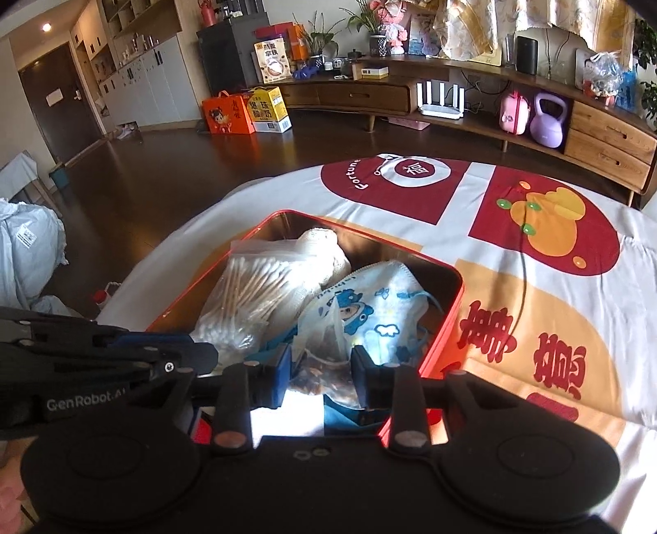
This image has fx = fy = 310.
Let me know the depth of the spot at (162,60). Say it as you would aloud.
two thousand eight millimetres
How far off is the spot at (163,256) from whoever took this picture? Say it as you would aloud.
three hundred seventy-four millimetres
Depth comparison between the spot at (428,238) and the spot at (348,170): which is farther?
the spot at (348,170)
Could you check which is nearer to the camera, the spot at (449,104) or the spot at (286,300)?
the spot at (286,300)
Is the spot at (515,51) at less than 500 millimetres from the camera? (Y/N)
N
